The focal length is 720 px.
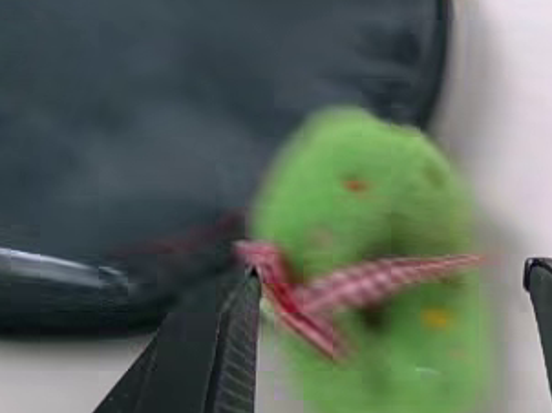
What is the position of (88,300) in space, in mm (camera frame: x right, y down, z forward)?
(-46, 23, 178)

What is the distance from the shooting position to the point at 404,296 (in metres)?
0.164

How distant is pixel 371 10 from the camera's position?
0.215m

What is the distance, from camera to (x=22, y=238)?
0.601ft

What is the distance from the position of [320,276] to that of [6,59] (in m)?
0.117

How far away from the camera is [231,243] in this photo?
180 millimetres

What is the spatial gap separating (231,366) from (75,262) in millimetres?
110

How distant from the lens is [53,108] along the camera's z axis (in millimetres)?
203

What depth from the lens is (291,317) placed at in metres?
0.155

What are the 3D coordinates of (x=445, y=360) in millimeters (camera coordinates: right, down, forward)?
(38, 35, 157)

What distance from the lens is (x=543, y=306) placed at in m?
0.099

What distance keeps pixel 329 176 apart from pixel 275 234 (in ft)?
0.060

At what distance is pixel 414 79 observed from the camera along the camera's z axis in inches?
7.93

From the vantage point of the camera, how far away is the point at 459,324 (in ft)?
0.530

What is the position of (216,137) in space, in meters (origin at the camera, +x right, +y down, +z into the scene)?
(-0.016, -0.018, 0.197)

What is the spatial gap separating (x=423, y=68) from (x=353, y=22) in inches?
1.06
